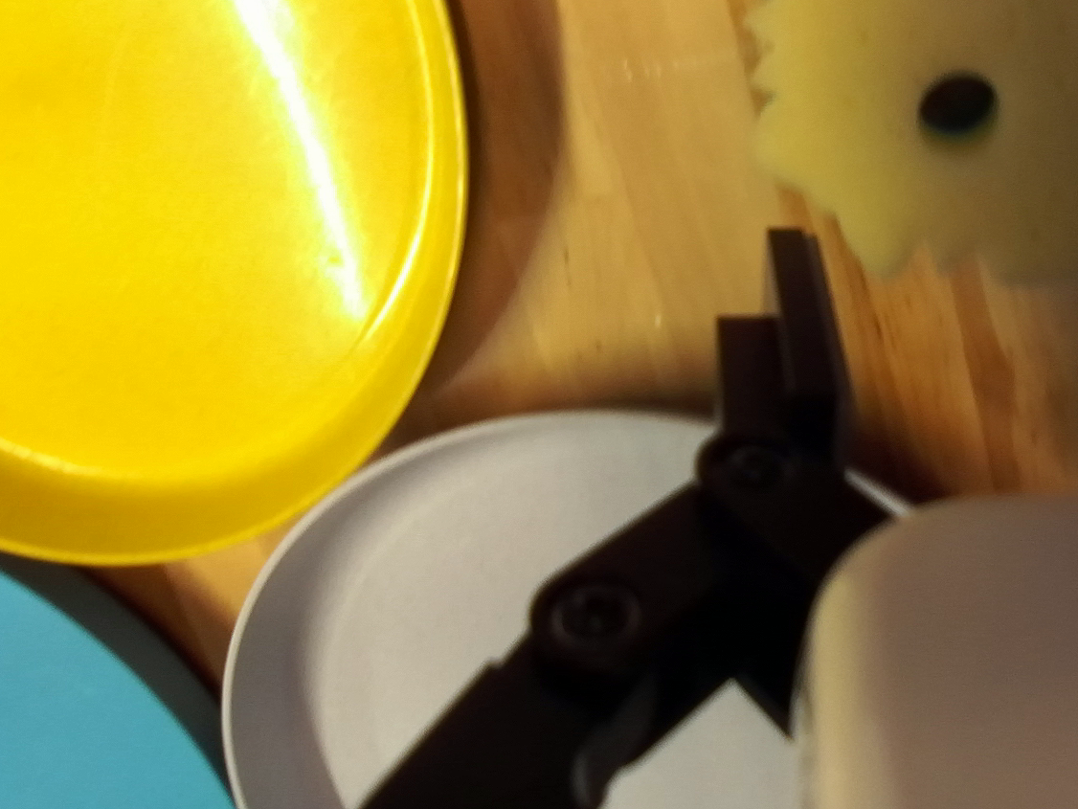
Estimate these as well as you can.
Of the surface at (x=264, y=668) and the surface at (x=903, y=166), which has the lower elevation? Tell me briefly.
The one that's lower is the surface at (x=264, y=668).
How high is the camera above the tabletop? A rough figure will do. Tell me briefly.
The camera is 0.23 m above the tabletop.
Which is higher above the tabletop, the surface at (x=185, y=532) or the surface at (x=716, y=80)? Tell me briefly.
The one that's higher is the surface at (x=185, y=532).
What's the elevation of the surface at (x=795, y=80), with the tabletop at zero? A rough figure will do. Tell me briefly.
Measured up from the tabletop, the surface at (x=795, y=80) is at 0.04 m.
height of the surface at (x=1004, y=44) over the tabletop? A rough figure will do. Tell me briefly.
The surface at (x=1004, y=44) is 0.04 m above the tabletop.
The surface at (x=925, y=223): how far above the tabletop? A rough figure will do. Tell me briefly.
Measured up from the tabletop, the surface at (x=925, y=223) is at 0.04 m.
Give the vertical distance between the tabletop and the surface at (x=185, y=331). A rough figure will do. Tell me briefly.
Measured up from the tabletop, the surface at (x=185, y=331) is at 0.00 m.
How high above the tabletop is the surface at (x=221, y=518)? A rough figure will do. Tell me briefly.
Relative to the tabletop, the height of the surface at (x=221, y=518) is 0.02 m.
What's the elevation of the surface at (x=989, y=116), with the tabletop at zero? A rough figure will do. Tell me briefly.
The surface at (x=989, y=116) is 0.04 m above the tabletop.
